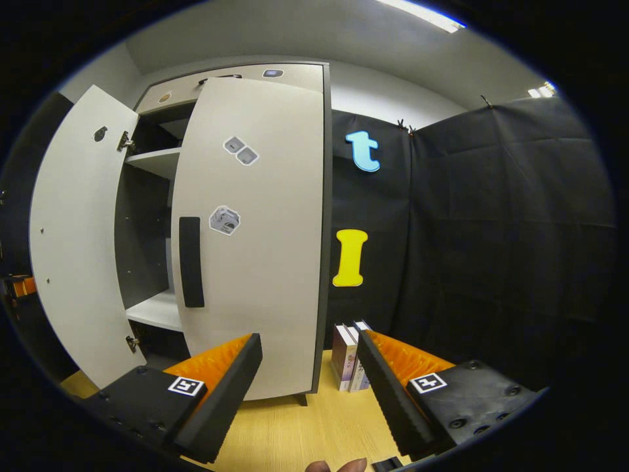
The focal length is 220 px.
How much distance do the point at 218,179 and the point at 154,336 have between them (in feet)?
1.877

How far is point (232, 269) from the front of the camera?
1.107 ft

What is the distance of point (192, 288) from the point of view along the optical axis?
29.7 centimetres

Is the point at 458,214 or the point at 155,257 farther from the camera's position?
the point at 458,214

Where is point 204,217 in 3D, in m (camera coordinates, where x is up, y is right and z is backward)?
(0.037, -0.186, -0.319)

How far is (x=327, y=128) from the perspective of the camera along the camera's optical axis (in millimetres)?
371

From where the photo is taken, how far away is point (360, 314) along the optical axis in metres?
1.088

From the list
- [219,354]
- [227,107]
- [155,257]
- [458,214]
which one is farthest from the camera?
[458,214]

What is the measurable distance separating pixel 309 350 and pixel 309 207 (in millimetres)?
333

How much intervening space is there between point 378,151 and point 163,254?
1213mm

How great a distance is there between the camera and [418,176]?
3.583 feet

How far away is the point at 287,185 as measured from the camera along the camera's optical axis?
35.8 centimetres

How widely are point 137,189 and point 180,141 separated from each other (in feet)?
1.019

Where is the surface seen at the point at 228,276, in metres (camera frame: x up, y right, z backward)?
(-0.080, -0.148, -0.336)

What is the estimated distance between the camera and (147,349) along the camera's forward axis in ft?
1.227

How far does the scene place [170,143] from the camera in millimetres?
536

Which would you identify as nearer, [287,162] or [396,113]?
[287,162]

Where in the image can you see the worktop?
[291, 432]
